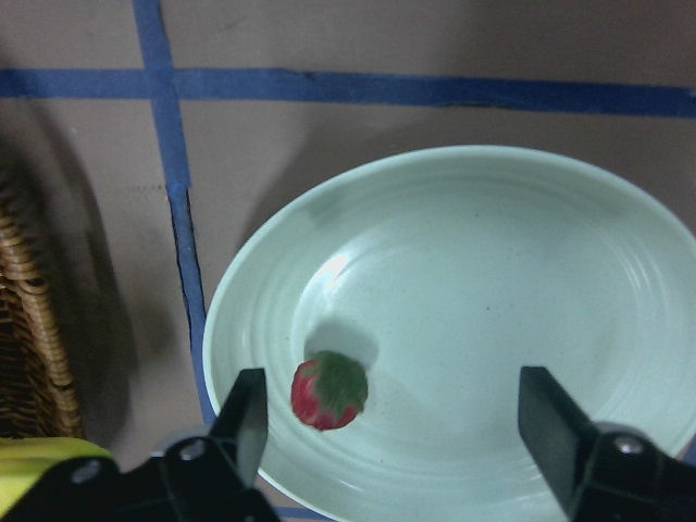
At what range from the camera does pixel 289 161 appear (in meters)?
0.180

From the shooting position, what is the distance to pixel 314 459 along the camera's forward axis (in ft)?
0.783

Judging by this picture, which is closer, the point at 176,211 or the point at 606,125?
the point at 606,125

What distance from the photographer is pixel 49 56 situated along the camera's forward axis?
16.7 cm

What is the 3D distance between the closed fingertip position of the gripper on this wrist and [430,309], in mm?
49

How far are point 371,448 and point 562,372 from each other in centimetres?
9.5

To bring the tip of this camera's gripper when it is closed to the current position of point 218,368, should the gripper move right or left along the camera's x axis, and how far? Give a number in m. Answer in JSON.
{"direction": "left", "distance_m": 0.067}

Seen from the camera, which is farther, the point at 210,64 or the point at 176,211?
the point at 176,211

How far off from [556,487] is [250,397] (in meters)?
0.077

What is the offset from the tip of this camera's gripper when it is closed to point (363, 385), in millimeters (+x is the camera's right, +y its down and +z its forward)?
(-8, 16, 61)

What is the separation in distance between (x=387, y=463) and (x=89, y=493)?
0.580 ft

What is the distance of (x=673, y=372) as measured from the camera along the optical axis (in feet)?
0.654

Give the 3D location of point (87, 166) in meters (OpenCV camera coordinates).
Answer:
(-0.099, -0.034, 0.186)

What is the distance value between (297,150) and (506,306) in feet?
0.325

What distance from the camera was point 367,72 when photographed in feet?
0.535

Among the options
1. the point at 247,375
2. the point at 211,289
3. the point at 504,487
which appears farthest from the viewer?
the point at 504,487

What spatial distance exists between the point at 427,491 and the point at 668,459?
0.170 m

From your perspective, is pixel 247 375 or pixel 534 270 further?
pixel 534 270

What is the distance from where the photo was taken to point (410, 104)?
0.167 metres

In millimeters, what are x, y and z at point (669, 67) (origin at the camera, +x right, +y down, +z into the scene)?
(97, -60, 157)

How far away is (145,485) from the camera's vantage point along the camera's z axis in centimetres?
9.9

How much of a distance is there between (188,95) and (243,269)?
0.061 metres

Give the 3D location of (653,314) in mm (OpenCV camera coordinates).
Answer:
(111, 21, 190)

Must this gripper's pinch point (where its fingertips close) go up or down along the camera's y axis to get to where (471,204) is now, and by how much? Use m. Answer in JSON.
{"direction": "up", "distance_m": 0.057}

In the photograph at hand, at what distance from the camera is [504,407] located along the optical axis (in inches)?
8.85

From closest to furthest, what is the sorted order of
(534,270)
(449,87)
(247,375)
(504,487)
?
1. (247,375)
2. (449,87)
3. (534,270)
4. (504,487)

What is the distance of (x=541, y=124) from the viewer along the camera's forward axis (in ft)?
0.552
